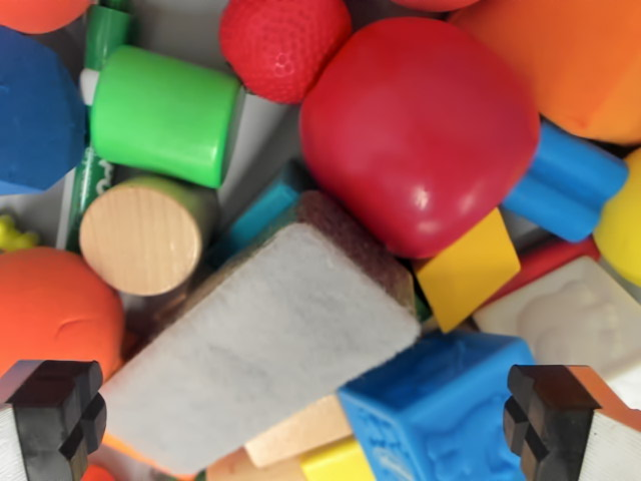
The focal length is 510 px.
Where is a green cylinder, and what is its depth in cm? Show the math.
Location: (163, 112)
Edges: (95, 97), (229, 132)
Span in the image = sqrt((229 - 95)**2 + (132 - 97)**2) = 138 px
Real span ~ 4.5 cm
Distance = focal length * real span / span in the image = 510 * 4.5 / 138 = 16.6 cm
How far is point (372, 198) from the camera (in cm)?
16.0
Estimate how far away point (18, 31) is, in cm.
17.2
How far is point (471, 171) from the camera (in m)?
0.153
